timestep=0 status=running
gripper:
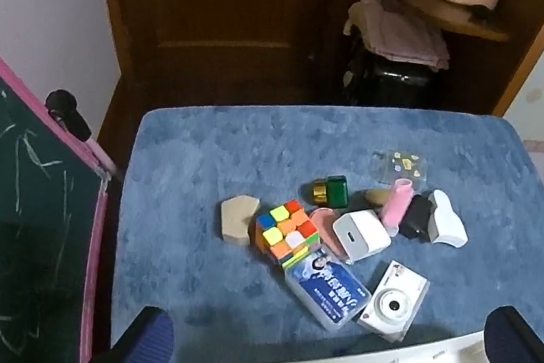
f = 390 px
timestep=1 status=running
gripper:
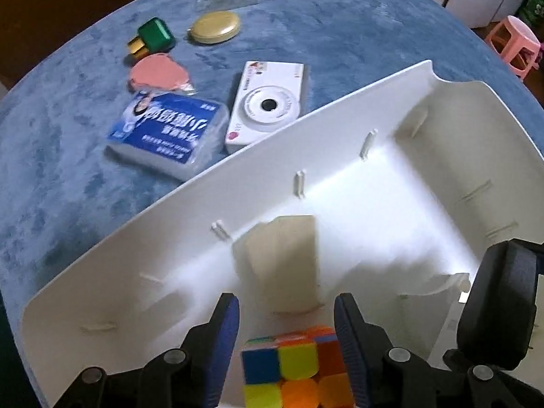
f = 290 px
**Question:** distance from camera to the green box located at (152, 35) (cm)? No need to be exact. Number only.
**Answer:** 22

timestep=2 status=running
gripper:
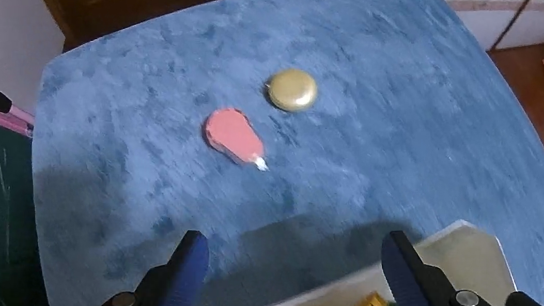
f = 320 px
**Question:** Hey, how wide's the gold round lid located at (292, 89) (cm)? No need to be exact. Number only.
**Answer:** 6

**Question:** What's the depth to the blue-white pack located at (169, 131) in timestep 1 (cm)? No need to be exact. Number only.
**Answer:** 18

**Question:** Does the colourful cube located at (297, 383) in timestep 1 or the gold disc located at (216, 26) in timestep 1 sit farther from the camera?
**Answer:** gold disc

